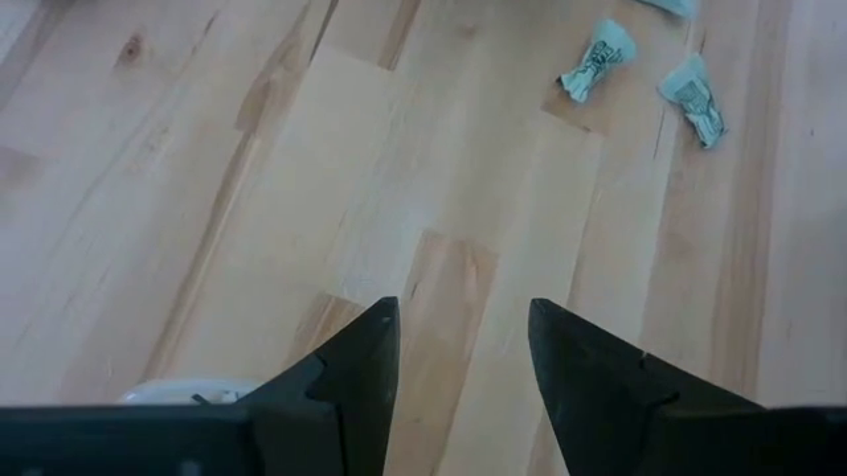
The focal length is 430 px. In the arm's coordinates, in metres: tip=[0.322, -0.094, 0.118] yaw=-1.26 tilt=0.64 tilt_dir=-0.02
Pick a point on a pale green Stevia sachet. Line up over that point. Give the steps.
Pale green Stevia sachet: at (613, 50)
Going straight down, the gripper lands at: (395, 335)
Gap right in the picture ≈ 0.125 m
Gap up in the picture ≈ 0.166 m
Picture right, in the arm's axes = (cos(yaw), sin(yaw)) = (cos(-1.26), sin(-1.26)) = (0.306, -0.952)
Picture up, in the arm's axes = (-sin(yaw), cos(yaw)) = (0.952, 0.306)
Move = gap right * picture right + gap up * picture up = 0.125 * (0.306, -0.952) + 0.166 * (0.952, 0.306) = (0.196, -0.068) m
Target = tip + move = (0.322, -0.094) + (0.196, -0.068) = (0.518, -0.162) m
Length of the move = sqrt(0.196^2 + (-0.068)^2) = 0.207 m
Already lined up (within 0.02 m)? 0.207 >= 0.02, so no
